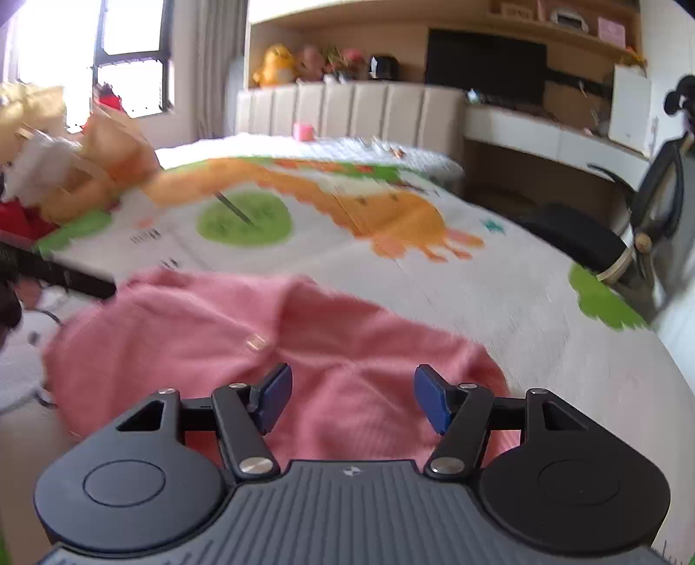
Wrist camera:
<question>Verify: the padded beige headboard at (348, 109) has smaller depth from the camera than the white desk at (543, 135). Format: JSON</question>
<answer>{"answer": false}</answer>
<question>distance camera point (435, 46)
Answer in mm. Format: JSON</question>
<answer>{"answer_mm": 1365}</answer>
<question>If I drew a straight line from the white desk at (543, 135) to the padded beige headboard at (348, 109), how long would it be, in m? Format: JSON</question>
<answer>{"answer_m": 0.94}</answer>
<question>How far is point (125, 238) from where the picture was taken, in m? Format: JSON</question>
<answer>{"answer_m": 0.38}</answer>
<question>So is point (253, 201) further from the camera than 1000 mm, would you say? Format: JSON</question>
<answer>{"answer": false}</answer>
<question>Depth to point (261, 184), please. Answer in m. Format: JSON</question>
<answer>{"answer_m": 0.51}</answer>
